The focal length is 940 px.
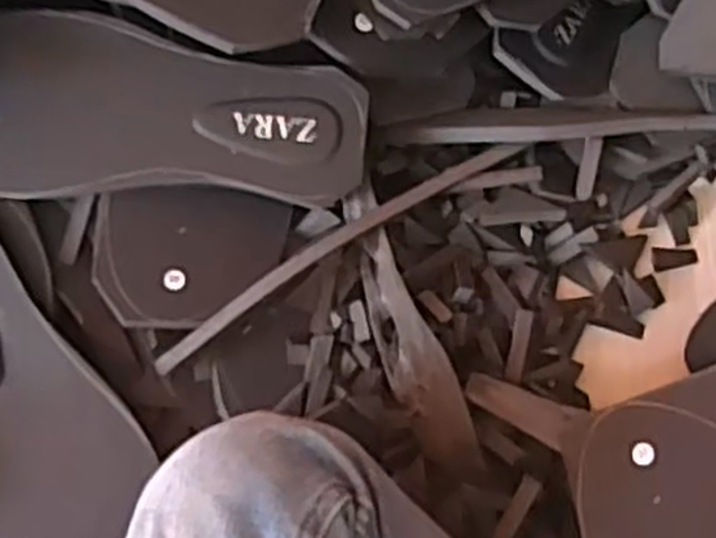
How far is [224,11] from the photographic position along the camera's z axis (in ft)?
1.687

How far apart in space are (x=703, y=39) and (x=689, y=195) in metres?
0.099

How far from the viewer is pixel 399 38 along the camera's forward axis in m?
0.558

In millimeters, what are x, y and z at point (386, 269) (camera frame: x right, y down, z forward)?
(17, 0, 542)

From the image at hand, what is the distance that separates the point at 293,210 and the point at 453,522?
19.8cm

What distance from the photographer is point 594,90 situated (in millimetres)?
589

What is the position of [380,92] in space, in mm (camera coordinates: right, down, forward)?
(14, -108, 573)

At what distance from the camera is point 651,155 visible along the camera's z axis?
56.5cm

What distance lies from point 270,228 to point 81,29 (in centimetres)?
14.8

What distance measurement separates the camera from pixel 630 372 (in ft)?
1.810

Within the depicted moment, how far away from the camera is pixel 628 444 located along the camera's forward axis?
1.579 feet

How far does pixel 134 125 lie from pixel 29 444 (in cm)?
17.6

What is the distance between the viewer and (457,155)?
58.9 cm

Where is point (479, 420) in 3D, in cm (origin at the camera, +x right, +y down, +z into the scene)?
(6.9, 8.5, 53.6)

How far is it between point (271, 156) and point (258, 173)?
0.012 m

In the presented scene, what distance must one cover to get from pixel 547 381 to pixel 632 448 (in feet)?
0.266

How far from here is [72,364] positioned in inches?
20.88

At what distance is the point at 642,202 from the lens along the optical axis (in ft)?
1.895
